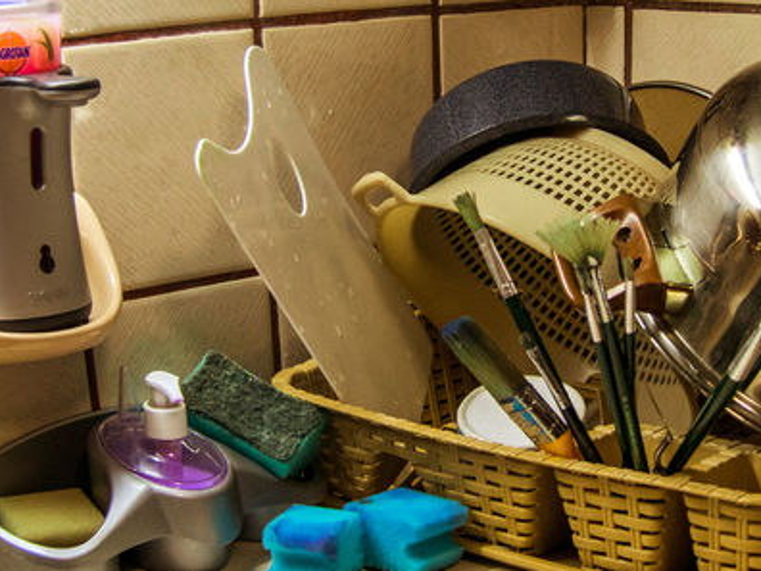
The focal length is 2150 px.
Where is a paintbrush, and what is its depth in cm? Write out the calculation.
Location: (525, 323)
Opposite edges: (460, 195), (598, 462)
Size in pixels = √((598 − 460)² + (462 − 195)²) = 301 px
Actual size ≈ 17.1 cm
Distance = focal length × actual size ÷ size in pixels = 2150 × 17.1 ÷ 301 = 122.1 cm
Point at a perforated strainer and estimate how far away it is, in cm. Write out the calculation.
Location: (515, 225)
Opposite edges: (366, 175), (688, 398)
Size in pixels = √((688 − 366)² + (398 − 175)²) = 392 px
Actual size ≈ 24.3 cm
Distance = focal length × actual size ÷ size in pixels = 2150 × 24.3 ÷ 392 = 133.3 cm
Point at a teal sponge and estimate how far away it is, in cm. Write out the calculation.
Location: (252, 416)
Opposite edges: (187, 377), (316, 454)
Size in pixels = √((316 − 187)² + (454 − 377)²) = 150 px
Actual size ≈ 8.9 cm
Distance = focal length × actual size ÷ size in pixels = 2150 × 8.9 ÷ 150 = 127.6 cm
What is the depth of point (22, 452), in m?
1.269
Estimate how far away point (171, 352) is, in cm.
135.1
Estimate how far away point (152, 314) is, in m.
1.335
